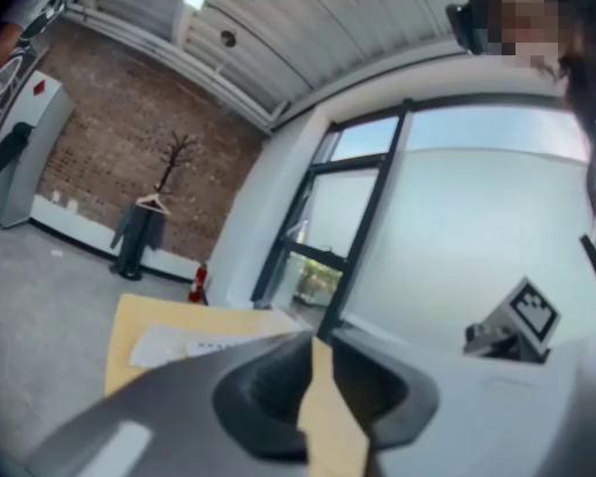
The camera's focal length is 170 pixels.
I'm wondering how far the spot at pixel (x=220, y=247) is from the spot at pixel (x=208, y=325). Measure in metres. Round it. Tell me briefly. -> approx 2.0 meters
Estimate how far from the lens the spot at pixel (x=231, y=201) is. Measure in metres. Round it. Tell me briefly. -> The spot at pixel (x=231, y=201) sits about 2.6 meters away.
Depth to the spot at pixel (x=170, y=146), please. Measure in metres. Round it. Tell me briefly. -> About 1.9 meters from the camera.
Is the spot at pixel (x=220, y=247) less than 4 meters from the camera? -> yes
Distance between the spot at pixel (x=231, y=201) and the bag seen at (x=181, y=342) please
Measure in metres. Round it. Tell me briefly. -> About 2.5 meters apart.
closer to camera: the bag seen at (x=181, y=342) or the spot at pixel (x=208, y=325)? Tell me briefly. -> Closer: the bag seen at (x=181, y=342)
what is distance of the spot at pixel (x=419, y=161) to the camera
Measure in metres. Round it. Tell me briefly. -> 1.0 meters or so.
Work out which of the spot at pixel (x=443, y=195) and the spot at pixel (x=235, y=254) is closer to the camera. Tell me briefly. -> That would be the spot at pixel (x=443, y=195).
